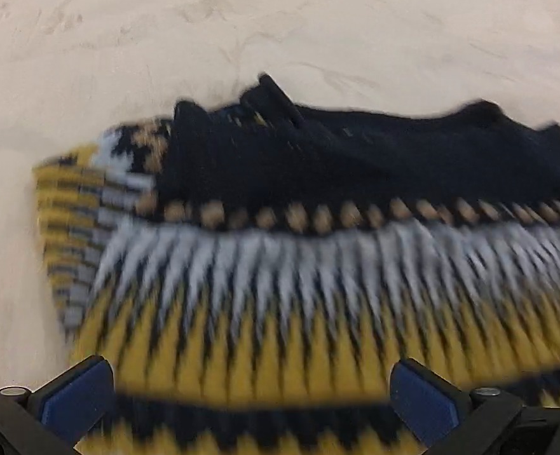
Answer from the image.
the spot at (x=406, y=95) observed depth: 36.9 cm
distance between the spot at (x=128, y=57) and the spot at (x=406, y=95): 22.6 cm
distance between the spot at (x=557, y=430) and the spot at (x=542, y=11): 62.9 cm
